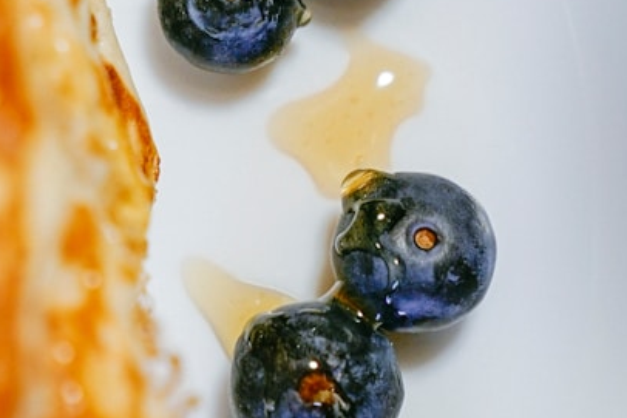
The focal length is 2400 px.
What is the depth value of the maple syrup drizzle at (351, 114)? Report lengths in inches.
9.0 in
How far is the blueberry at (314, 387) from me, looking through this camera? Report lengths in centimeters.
21.1 cm
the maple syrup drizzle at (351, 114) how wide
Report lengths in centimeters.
0.9 cm
